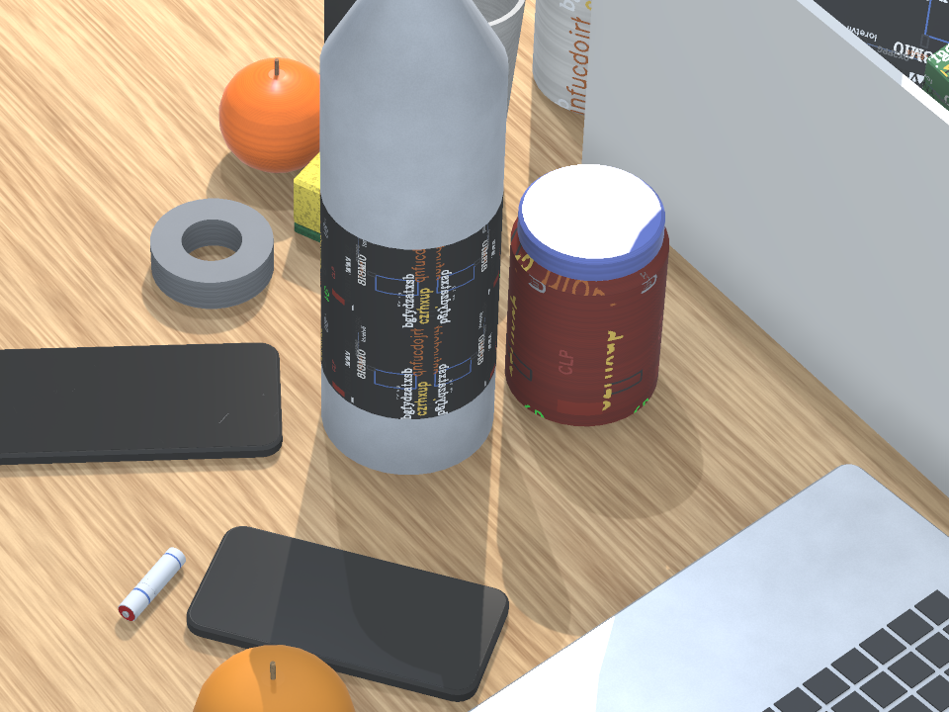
Depth of the spot at (746, 273) from the viewer? Report lengths in m.
about 1.90 m
What distance is there between the phone at (350, 612) and the battery at (151, 583)? Report lengths in m.
about 0.10 m
Camera-to-battery at (151, 583) range? Report lengths in m.
about 1.76 m
Based on this photo, what's the distance between the spot at (819, 303) and the jar at (586, 295)? Report lengths in m.
about 0.14 m
How far back from the lens is the phone at (350, 612)? Report lengths in m.
about 1.76 m
How far is the spot at (924, 549) from me, looking through this camera? Report lengths in m.
about 1.79 m
What distance is the spot at (552, 55) from the camera at? Report lengths in m.
about 2.01 m
